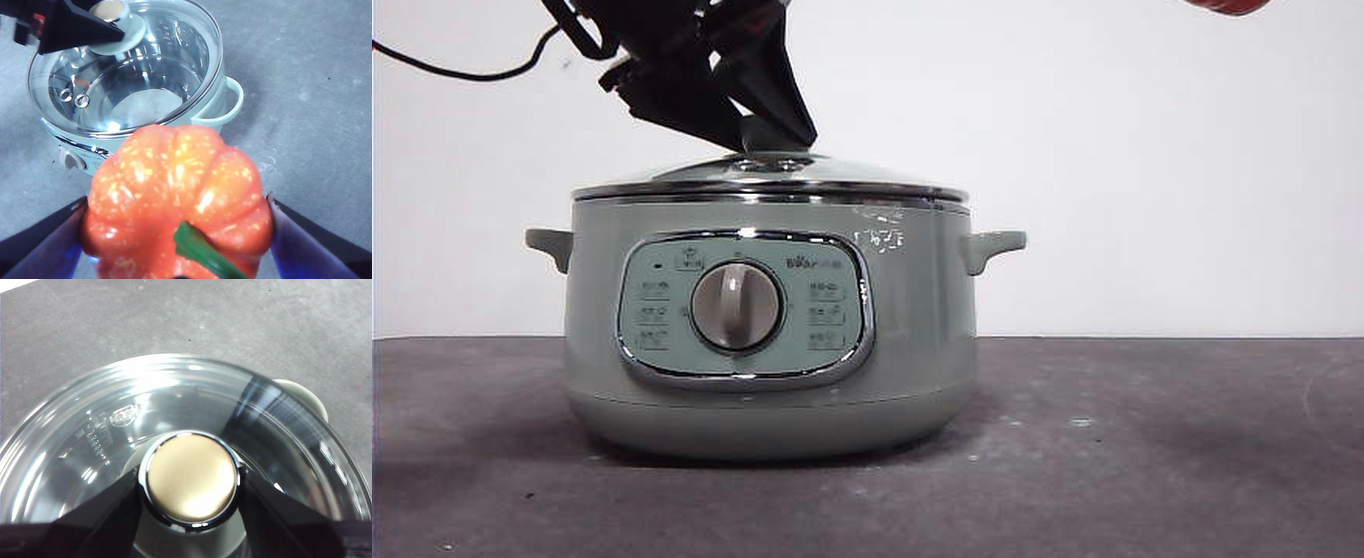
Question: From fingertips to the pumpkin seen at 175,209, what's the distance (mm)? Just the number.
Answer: 41

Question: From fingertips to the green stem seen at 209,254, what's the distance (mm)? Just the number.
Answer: 52

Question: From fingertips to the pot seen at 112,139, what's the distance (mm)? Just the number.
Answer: 177

